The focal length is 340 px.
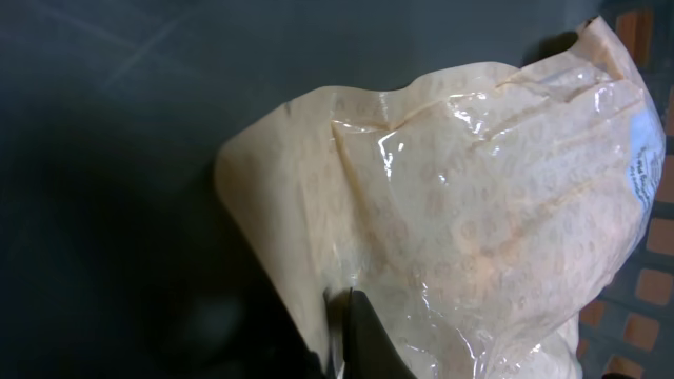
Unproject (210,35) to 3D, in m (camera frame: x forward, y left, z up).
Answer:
(0.097, 0.036, 0.044)

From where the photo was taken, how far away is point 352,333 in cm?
7.0

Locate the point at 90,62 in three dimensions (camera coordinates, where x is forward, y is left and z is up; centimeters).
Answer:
(8.2, 6.0, 3.1)

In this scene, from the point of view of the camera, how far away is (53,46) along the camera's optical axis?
7.8cm

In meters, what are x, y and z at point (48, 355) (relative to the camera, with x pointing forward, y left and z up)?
(0.085, 0.072, -0.041)

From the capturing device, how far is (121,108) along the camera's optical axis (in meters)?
0.09

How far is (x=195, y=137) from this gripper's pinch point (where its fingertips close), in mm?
63

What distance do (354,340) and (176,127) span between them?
0.07 m

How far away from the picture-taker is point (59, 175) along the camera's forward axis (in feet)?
0.27

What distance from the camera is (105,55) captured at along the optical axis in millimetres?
83

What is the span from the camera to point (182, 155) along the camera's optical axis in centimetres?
9.7

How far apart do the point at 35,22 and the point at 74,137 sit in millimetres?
26

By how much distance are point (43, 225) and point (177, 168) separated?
33 millimetres

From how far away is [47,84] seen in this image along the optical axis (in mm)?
78

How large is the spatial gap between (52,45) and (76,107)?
0.046 ft

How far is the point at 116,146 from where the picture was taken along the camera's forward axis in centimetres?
8.7

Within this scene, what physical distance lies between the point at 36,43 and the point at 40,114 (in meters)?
0.02

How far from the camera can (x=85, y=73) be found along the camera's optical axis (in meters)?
0.08

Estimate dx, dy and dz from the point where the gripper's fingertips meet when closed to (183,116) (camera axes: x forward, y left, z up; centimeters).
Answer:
(0.0, 4.2, 5.5)
